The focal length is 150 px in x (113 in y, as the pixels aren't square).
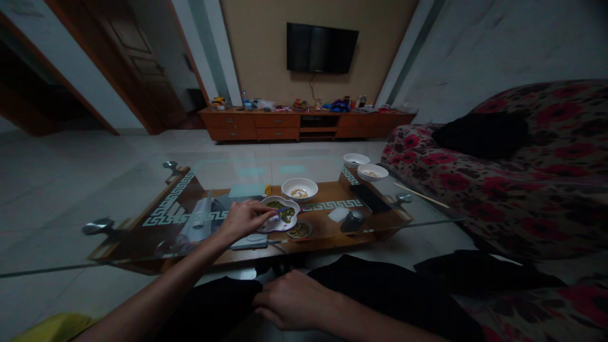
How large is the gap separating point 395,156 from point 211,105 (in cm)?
199.4

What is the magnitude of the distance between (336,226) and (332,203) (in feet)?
1.066

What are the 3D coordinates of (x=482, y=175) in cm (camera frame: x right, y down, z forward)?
(97.1, 3.1, 79.4)

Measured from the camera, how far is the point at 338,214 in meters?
0.833

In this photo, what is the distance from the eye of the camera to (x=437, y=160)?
3.012 ft

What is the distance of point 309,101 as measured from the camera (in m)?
1.889

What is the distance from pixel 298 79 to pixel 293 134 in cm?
86.2

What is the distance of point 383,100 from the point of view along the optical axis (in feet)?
7.128

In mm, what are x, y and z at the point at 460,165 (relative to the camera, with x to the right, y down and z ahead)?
(922, -47, 856)

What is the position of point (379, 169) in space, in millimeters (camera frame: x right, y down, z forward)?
(326, -9, 621)

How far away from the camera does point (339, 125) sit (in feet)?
6.458

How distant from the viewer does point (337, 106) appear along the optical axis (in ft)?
5.879

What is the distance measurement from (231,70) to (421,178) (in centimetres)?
224.9

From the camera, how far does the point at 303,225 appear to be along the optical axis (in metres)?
0.727

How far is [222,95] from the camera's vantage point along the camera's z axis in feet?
5.553

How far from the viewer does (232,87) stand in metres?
1.680

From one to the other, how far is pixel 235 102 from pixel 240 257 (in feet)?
6.764
